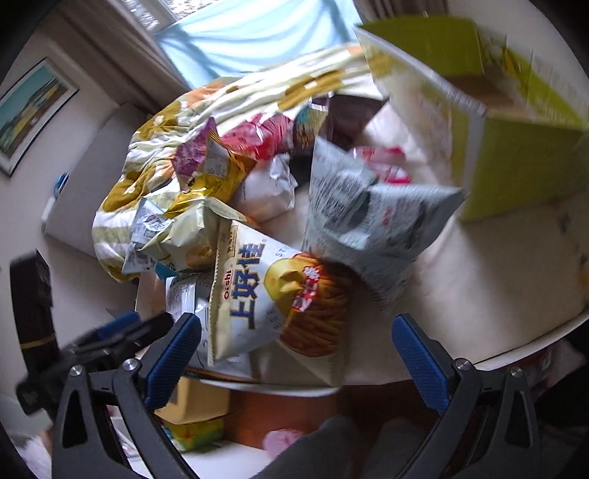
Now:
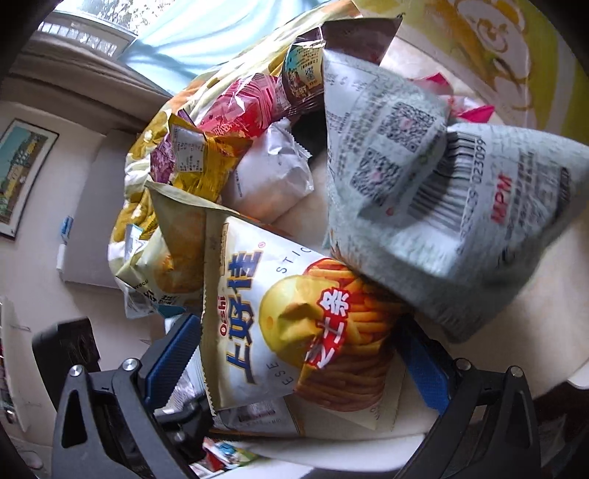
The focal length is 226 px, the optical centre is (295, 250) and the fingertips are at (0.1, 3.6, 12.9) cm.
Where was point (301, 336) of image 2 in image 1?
[292, 290]
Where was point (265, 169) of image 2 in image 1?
[265, 186]
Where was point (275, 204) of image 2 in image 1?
[266, 211]
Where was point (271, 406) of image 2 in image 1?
[241, 359]
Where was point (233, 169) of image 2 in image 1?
[242, 180]
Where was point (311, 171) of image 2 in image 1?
[295, 195]
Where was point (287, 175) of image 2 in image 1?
[279, 194]
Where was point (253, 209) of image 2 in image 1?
[251, 211]
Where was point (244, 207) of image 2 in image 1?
[245, 208]
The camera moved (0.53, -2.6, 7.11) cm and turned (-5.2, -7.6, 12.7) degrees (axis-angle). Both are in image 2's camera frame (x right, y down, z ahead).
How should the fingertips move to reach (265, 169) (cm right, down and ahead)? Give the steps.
Same point in image 1: (265, 186)
Lens distortion: small
Corrected for the turn = (265, 186) rotated by (5.2, 7.6, -12.7) degrees = (279, 169)
Parallax in x = 279 - 265 = 14 px
Pixels from centre = 279 - 295 = -16 px
Depth = (focal length * move right - pixels from centre * move ahead) / parallax = (226 * 0.53 - (-16) * 7.11) / 14 = (119.78 - (-113.76)) / 14 = 233.54 / 14 = 16.7 cm
Right of the camera ≈ -2.3 cm
Down from the camera ≈ -6.3 cm
From the fingertips = (right, down, depth) - fingertips = (-2.3, -6.3, 16.7) - (0.1, 3.6, 12.9) = (-2.4, -9.9, 3.8) cm
Between the fingers? no
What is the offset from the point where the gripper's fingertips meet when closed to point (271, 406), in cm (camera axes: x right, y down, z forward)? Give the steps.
Same point in image 1: (241, 359)
Lens distortion: too large to triangulate
Estimated depth ≈ 14.7 cm
Right of the camera ≈ -1.8 cm
Down from the camera ≈ 12.3 cm
From the fingertips = (right, down, depth) - fingertips = (-1.8, 12.3, 14.7) - (0.1, 3.6, 12.9) = (-1.9, 8.7, 1.8) cm
Between the fingers? no
